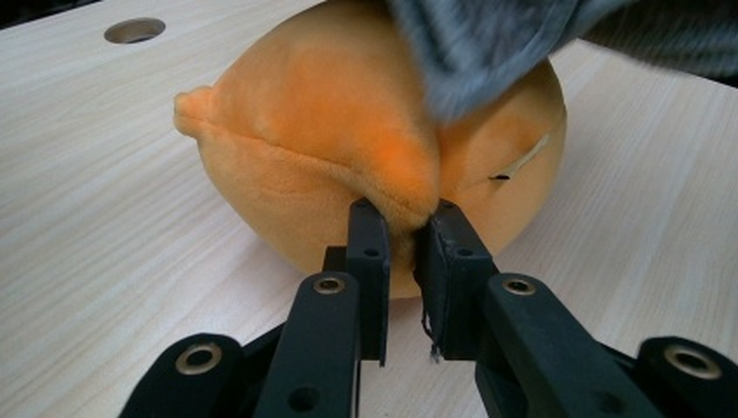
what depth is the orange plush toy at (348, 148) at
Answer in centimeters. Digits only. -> 9.1
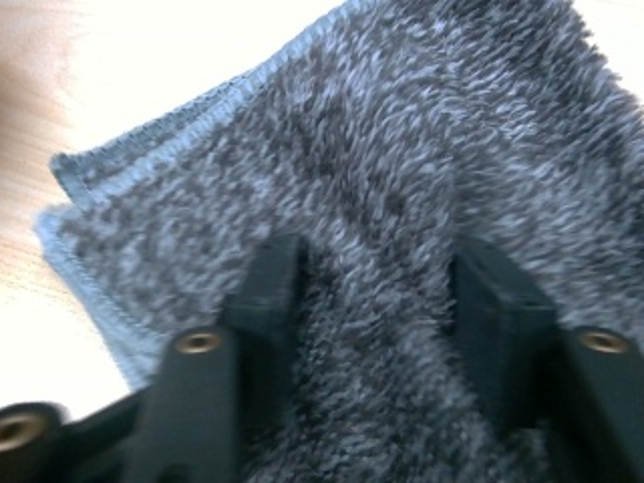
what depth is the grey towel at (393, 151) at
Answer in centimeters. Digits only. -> 9.3
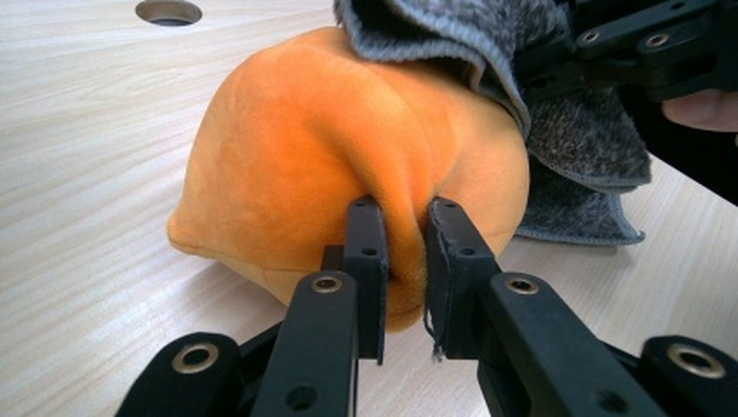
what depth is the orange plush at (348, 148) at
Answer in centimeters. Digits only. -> 9.4
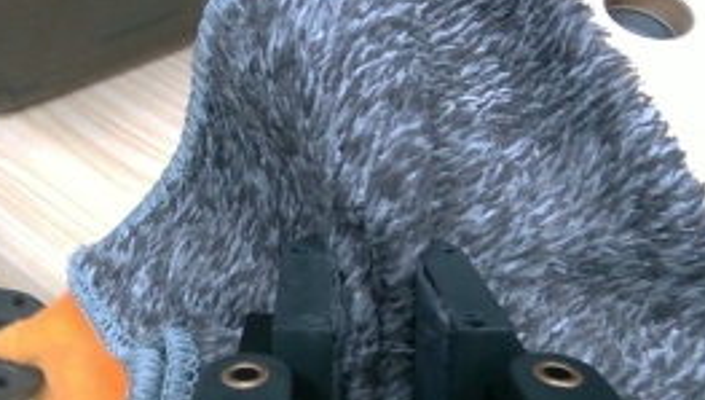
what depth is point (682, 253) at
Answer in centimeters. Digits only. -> 12.8
